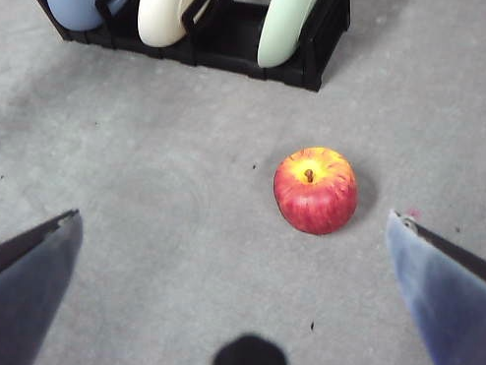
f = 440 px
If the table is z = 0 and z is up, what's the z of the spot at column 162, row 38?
67 mm

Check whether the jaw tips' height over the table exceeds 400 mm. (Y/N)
N

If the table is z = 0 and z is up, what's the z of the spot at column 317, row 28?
76 mm

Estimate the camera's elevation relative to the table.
381 mm

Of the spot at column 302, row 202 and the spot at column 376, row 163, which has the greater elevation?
The spot at column 302, row 202

